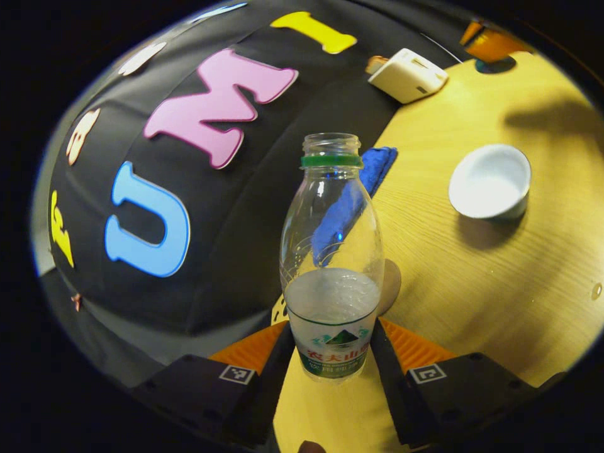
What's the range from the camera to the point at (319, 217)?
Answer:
0.091 metres
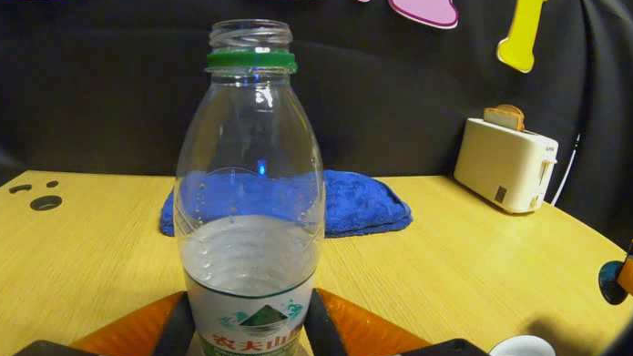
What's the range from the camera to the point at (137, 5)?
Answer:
0.244 metres
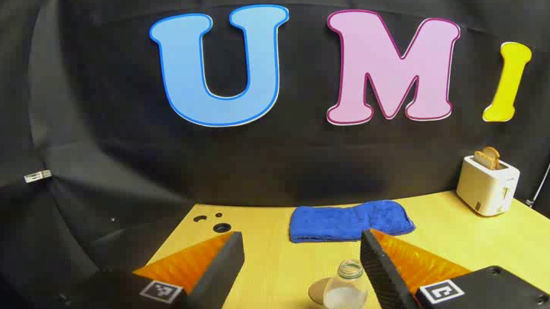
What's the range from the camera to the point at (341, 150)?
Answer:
0.591 metres
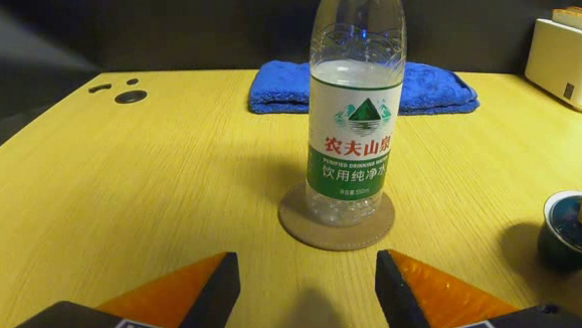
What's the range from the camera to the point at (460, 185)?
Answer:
0.282 metres
